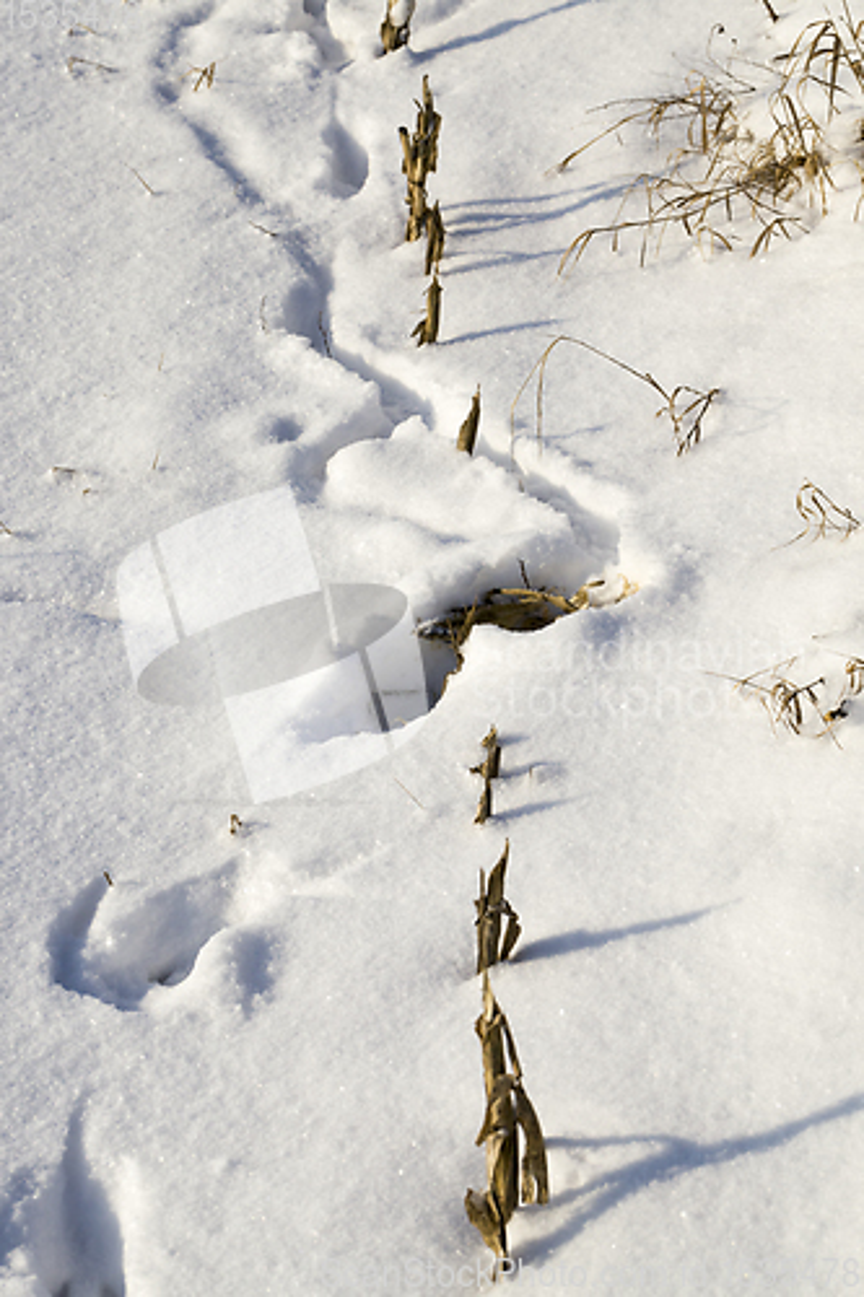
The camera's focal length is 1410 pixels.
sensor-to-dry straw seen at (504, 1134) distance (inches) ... 37.8
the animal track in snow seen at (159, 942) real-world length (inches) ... 7.3
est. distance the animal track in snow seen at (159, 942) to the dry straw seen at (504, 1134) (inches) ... 14.5
